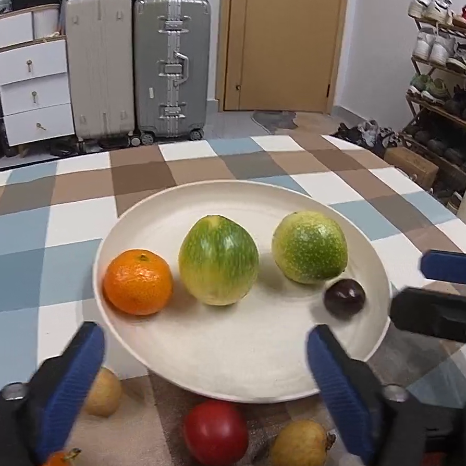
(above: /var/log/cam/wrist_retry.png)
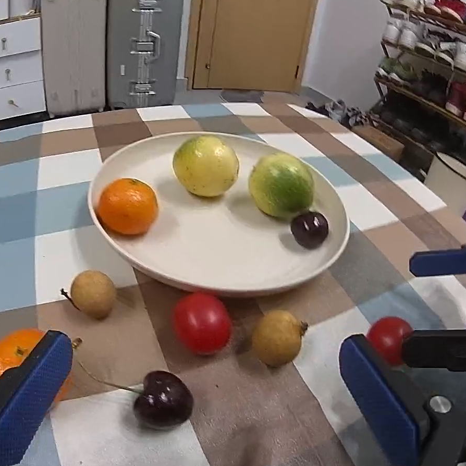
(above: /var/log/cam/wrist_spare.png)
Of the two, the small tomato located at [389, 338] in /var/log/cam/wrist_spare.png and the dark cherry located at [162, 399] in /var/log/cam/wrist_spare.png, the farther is the small tomato.
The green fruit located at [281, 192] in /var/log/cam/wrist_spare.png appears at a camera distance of 263 millimeters.
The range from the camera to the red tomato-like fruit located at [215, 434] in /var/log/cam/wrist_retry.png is 135 millimeters.
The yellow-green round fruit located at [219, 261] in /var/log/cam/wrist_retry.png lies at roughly 197 millimeters from the camera.
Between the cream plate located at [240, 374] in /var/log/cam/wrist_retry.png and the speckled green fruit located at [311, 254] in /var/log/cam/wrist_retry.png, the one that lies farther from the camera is the speckled green fruit.
